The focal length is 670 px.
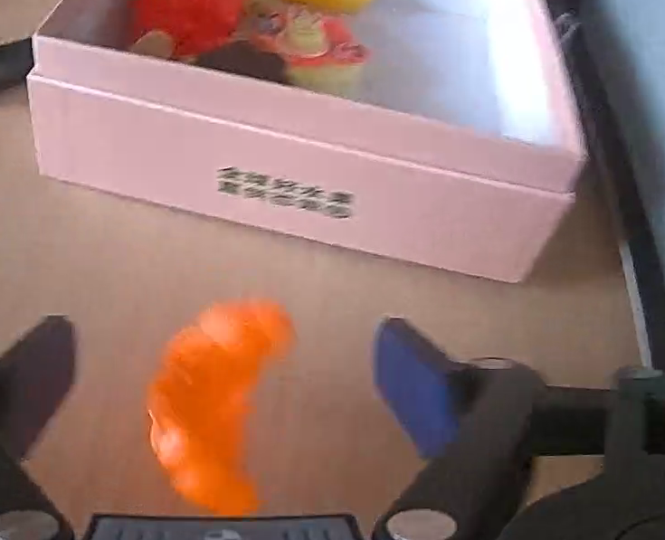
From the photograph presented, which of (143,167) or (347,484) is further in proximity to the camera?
(143,167)

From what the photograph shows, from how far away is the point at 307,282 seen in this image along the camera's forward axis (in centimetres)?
25.3

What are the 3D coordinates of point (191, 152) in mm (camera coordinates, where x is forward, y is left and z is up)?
(233, 49, 41)

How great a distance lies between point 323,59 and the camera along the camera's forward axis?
0.304 metres

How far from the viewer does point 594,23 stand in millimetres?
351

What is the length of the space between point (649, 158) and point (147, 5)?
23.8cm

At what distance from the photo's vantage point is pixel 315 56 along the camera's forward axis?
30.5 centimetres

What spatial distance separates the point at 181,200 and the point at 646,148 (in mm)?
210

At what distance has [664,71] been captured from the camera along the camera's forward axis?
28.0 cm

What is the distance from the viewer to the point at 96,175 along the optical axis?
0.249 m

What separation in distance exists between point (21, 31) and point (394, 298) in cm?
22.8

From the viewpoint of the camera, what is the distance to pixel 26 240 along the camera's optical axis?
0.233 m

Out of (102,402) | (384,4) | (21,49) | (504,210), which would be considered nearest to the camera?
(102,402)

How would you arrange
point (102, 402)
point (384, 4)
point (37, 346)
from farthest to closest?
point (384, 4), point (102, 402), point (37, 346)

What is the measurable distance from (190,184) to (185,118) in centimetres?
3.2

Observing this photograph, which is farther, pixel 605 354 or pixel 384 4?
pixel 384 4

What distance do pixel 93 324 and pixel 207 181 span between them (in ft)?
0.217

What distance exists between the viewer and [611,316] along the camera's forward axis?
27.7 centimetres

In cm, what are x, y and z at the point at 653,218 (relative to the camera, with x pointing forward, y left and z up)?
(27.1, -14.0, 1.8)

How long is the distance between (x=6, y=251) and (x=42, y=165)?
1.62 inches

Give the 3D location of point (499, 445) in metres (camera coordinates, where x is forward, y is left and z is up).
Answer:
(0.079, -0.020, -0.021)

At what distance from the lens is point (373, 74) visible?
0.336 m

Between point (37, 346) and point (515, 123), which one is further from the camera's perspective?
point (515, 123)
